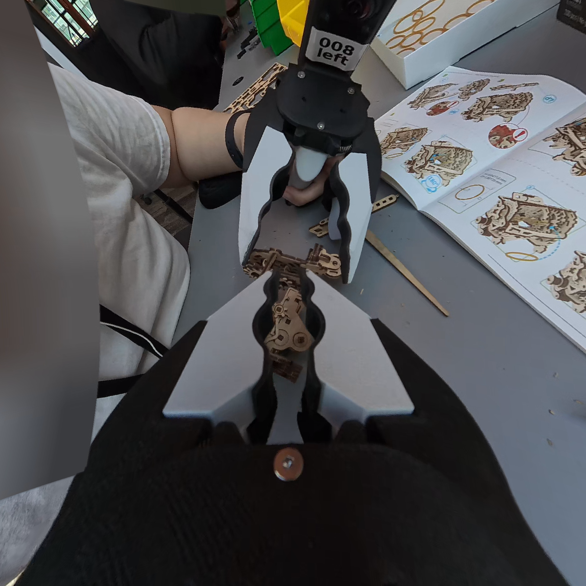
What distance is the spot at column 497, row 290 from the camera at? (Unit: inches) Its depth is about 6.4 inches.
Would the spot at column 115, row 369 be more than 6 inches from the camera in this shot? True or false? true
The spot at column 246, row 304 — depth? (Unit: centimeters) Its depth is about 10.4 centimeters.
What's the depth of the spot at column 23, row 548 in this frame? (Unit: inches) It's about 6.3 inches away.
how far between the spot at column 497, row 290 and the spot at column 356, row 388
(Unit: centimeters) ~15.3 centimeters
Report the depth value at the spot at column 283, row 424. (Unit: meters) I'd estimate 0.190 meters.
